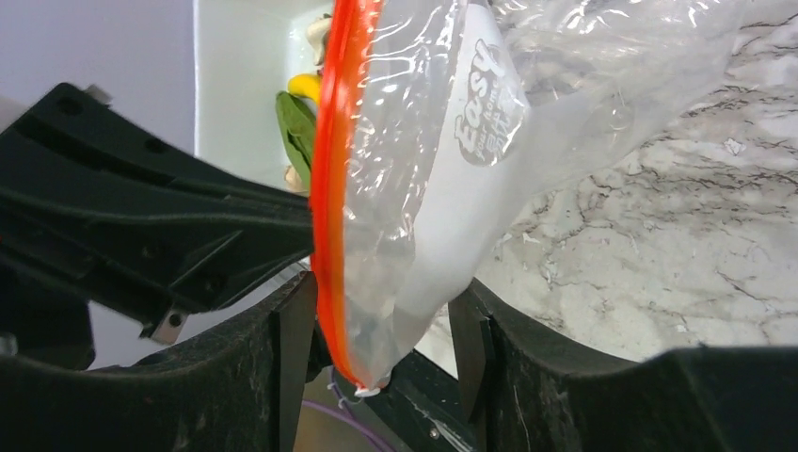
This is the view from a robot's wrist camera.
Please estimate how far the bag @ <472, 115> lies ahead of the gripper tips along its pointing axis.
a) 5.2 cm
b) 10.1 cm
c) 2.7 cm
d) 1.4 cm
d
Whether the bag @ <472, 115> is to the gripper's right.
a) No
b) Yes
b
